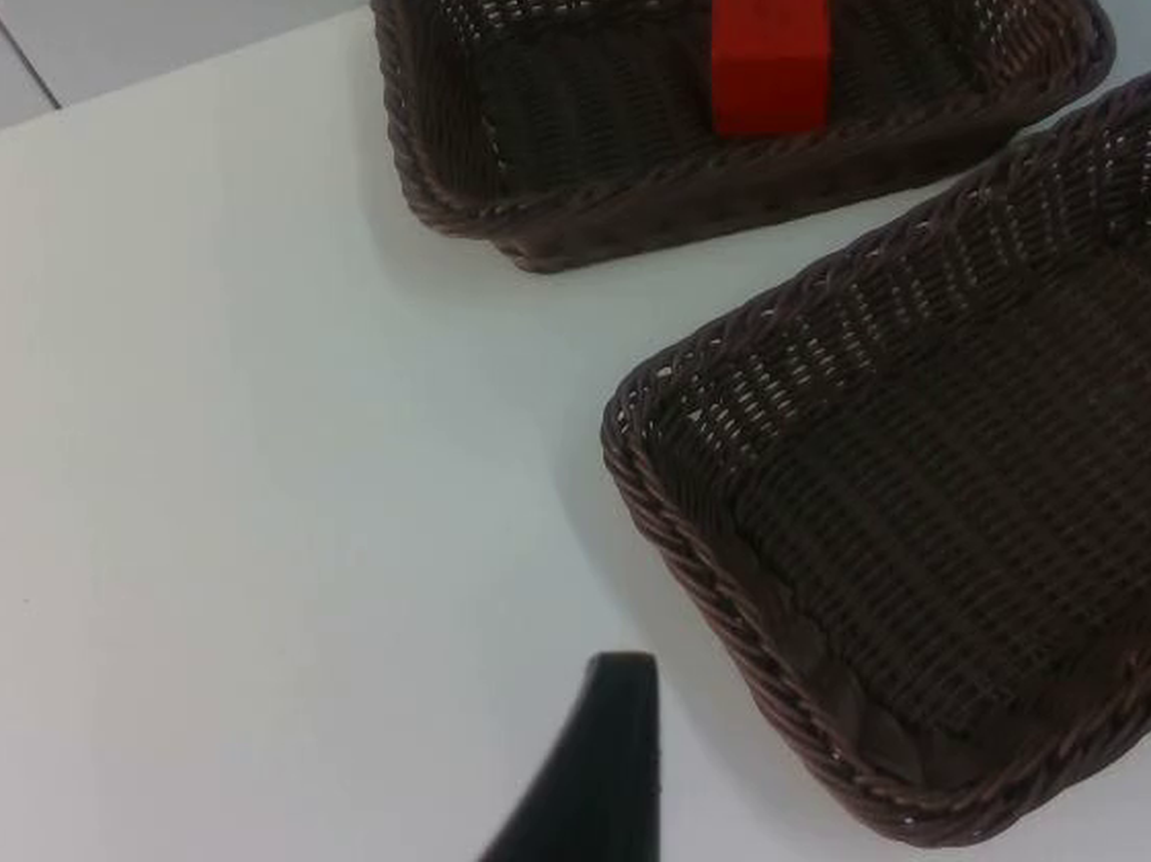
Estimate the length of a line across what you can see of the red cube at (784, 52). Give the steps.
Real size ≈ 4.9 cm
Endpoints: (712, 52), (831, 52)
Size in the image = 831 − 712 = 119 px
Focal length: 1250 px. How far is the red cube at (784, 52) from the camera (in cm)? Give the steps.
Depth = focal length × real size / size in the image = 1250 × 4.9 / 119 = 51.5 cm
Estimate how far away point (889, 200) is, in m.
0.557
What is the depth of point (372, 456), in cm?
52.2
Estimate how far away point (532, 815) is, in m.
0.086
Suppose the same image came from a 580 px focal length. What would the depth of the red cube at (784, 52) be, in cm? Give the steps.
Depth = focal length × real size / size in the image = 580 × 4.9 / 119 = 23.9 cm
